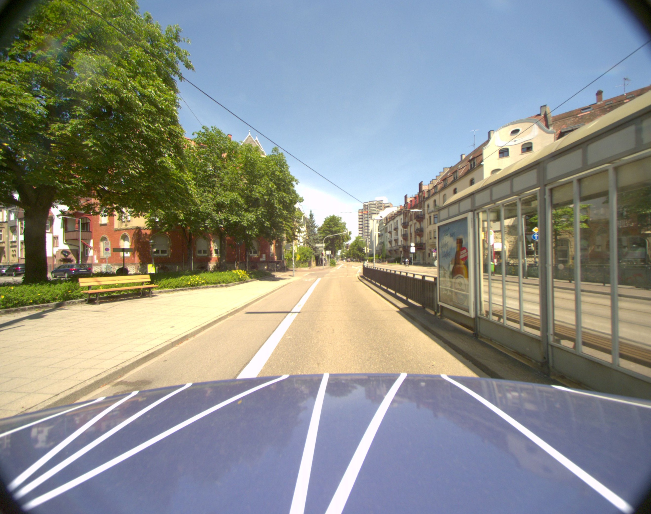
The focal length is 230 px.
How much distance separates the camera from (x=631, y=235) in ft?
6.08

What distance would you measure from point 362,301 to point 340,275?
13.4m

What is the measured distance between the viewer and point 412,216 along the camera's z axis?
63873 mm

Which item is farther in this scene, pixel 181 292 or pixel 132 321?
pixel 181 292

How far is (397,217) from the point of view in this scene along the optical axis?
76.8m

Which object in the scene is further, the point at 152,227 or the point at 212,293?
the point at 152,227

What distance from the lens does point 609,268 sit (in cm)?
205

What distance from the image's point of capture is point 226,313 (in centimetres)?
728

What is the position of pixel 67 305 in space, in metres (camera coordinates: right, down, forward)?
(-8.16, 1.46, 7.20)

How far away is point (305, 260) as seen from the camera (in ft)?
135

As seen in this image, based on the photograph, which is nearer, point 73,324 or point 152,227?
point 73,324

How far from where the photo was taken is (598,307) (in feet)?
23.9

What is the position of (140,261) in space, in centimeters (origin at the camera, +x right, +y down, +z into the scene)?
(-2035, 25, 2495)

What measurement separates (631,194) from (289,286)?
14.5 metres

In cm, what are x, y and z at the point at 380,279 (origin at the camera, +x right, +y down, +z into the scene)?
(278, 104, 1176)

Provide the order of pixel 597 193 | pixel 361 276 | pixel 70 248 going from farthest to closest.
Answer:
pixel 70 248 > pixel 361 276 > pixel 597 193

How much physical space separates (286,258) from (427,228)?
34.6m

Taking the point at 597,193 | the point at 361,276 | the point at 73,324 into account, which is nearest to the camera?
the point at 597,193

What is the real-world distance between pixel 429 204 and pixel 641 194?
186 ft

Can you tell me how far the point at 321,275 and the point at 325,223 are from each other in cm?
3420

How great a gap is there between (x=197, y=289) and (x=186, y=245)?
2083 cm

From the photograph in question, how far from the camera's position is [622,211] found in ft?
6.61

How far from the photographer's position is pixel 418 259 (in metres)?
59.9
